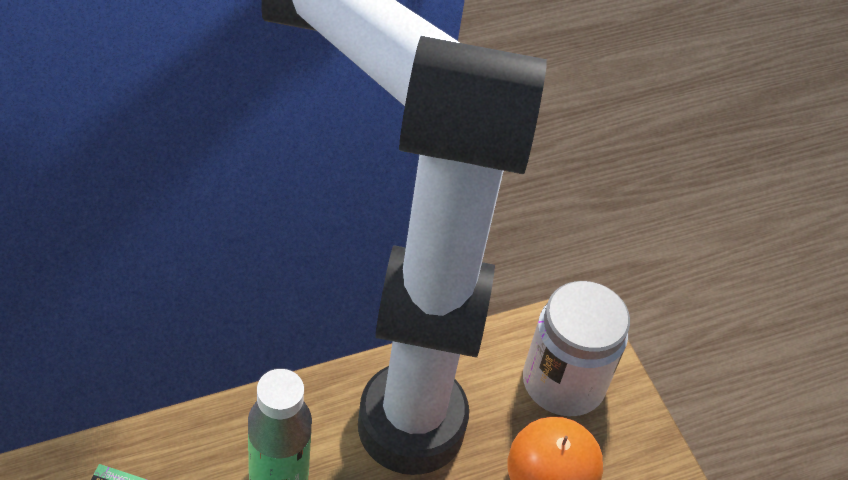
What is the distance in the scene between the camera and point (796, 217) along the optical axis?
1.92 meters

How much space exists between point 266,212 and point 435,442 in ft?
1.66

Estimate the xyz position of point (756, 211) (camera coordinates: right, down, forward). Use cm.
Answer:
(51.1, -4.4, 191.9)

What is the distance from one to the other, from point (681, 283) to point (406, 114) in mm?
1253

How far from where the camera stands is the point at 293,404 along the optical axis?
2.614 ft

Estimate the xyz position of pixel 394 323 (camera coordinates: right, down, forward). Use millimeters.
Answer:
(-19, 53, 788)

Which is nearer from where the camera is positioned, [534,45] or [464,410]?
[464,410]

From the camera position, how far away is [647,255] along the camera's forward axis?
1845 mm

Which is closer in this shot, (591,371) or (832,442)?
(591,371)

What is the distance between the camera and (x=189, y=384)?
155.5cm

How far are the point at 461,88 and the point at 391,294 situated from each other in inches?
7.56

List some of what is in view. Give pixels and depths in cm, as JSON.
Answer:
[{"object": "jar", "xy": [576, 348], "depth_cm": 89.3}]

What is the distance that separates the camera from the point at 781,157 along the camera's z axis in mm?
1994

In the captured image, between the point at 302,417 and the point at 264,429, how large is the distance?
1.02 inches

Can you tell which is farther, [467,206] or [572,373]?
[572,373]

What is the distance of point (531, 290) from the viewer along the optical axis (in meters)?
1.78

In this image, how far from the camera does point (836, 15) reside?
2.22 m

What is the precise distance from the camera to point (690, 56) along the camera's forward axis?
6.942ft
